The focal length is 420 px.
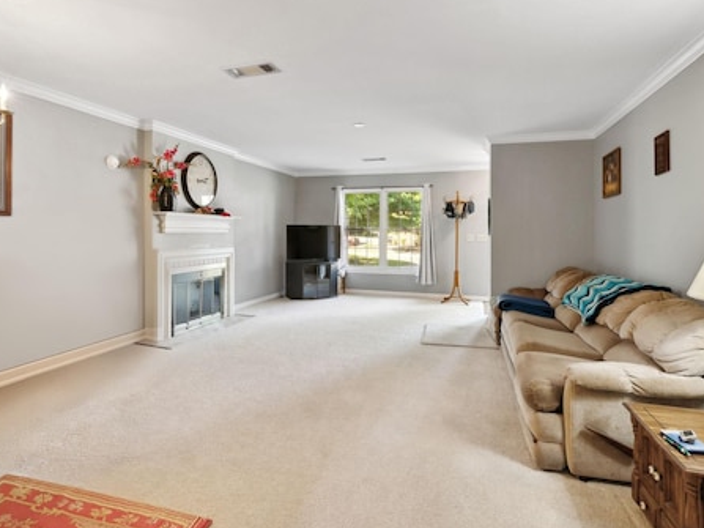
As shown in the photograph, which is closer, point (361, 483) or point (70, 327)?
point (361, 483)

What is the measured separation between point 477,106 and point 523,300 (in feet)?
6.52

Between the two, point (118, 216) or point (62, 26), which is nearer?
point (62, 26)

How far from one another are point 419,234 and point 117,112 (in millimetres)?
5457

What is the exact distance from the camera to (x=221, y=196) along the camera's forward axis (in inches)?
234

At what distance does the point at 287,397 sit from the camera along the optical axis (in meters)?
3.26

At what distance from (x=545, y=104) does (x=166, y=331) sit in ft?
15.0

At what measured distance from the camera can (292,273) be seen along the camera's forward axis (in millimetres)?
7765

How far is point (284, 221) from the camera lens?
818cm

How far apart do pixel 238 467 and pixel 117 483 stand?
59cm

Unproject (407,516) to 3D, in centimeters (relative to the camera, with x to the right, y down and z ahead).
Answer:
(24, 111, 197)

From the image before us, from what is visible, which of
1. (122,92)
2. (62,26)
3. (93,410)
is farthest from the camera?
(122,92)

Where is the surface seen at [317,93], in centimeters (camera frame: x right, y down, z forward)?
(-31, -150, 360)

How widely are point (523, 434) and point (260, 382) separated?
79.0 inches

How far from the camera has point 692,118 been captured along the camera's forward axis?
2.85m

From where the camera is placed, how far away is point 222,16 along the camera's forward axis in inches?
88.9

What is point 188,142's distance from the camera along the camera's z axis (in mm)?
5087

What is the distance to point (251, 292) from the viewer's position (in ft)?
23.5

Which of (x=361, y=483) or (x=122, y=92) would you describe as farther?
(x=122, y=92)

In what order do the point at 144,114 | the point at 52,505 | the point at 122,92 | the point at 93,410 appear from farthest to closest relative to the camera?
the point at 144,114 > the point at 122,92 > the point at 93,410 > the point at 52,505

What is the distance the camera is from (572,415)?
2.26m

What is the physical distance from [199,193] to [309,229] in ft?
9.38

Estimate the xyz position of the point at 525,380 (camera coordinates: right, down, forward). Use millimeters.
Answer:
(970, 649, 2506)
